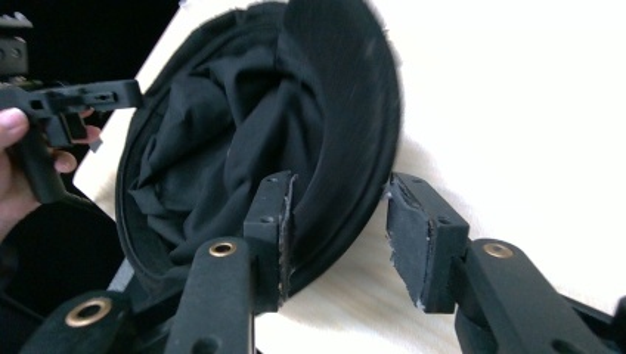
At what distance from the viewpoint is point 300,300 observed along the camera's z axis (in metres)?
0.18

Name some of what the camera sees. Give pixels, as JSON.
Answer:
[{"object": "hat", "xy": [244, 126]}]

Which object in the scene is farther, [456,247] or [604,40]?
[604,40]

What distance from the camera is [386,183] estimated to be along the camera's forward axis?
0.11m

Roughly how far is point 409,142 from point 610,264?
9.9cm

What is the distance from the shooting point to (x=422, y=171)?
0.17 metres

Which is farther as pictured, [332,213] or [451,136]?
[451,136]

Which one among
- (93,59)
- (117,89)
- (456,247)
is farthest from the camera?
(93,59)

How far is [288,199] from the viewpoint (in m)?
0.09

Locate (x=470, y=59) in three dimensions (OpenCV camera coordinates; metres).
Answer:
(0.089, -0.066, 0.181)

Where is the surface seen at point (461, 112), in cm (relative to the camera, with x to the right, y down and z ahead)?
(8.0, -3.4, 17.1)

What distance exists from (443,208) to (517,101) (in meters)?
0.11

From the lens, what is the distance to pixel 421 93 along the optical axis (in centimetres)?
19.1

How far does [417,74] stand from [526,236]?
11.3 centimetres

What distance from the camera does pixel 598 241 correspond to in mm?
118

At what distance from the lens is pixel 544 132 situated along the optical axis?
0.473 feet

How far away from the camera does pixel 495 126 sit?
15.8cm

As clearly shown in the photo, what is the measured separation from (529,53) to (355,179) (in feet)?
0.41
